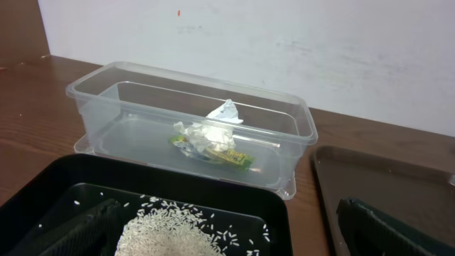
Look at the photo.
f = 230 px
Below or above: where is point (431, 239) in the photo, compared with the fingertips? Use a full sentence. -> In the photo, point (431, 239) is below the fingertips.
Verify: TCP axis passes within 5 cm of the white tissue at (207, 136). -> No.
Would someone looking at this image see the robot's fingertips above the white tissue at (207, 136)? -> No.
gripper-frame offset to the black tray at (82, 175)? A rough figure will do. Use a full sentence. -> The fingertips will meet the black tray at (82, 175) after a gripper-frame move of 18 cm left, 10 cm down and 16 cm forward.
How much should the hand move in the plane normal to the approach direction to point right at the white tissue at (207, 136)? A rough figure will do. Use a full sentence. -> Aligning the claw with the white tissue at (207, 136) in the gripper's frame takes 3 cm left and 6 cm down.
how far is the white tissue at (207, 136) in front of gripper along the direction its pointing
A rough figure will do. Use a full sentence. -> In the pointing direction, the distance still to close between the jaws and the white tissue at (207, 136) is 18 cm.
